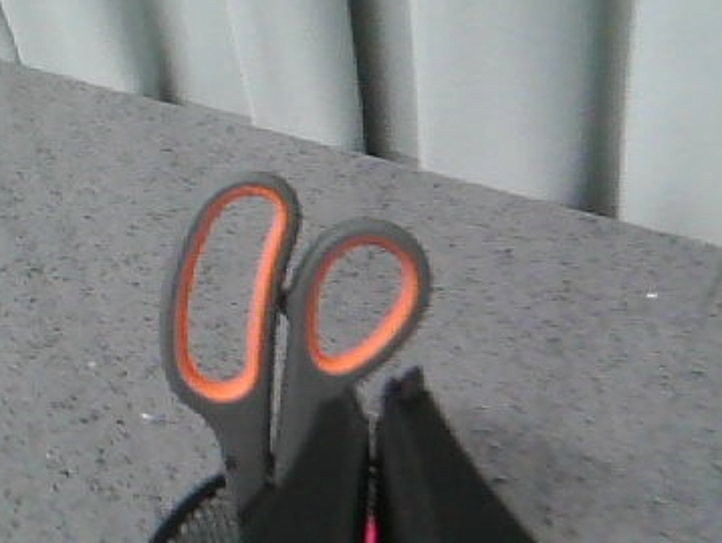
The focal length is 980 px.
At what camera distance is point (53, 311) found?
0.50 metres

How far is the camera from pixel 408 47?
530 millimetres

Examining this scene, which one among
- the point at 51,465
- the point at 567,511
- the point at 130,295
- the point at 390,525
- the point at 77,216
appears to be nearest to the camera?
the point at 390,525

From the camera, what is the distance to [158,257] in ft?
1.72

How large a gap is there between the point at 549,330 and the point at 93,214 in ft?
0.86

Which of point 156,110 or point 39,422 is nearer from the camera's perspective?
point 39,422

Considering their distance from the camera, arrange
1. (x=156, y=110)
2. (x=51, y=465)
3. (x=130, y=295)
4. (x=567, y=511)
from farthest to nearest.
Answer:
(x=156, y=110), (x=130, y=295), (x=51, y=465), (x=567, y=511)

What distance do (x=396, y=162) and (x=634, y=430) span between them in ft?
0.71

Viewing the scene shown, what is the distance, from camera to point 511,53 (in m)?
0.49

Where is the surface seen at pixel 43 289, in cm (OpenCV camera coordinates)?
(-16.3, 0.9, 51.2)

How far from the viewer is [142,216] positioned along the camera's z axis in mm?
550

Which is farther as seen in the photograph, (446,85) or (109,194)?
(109,194)

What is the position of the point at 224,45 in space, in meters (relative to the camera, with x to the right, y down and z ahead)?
(-0.083, -0.138, 0.596)

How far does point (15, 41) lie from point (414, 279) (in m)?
0.48

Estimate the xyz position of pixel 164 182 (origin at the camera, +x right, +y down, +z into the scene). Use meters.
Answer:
(-0.114, -0.052, 0.571)

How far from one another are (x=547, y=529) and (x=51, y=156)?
1.227 feet

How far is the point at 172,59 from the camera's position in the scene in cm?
64.2

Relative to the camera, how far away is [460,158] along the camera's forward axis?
54.8 centimetres

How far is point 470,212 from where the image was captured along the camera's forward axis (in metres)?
0.53

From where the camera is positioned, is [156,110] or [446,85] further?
[156,110]

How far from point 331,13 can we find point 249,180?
279mm

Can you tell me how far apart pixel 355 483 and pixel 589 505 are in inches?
12.76

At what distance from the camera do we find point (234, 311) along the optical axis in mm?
491
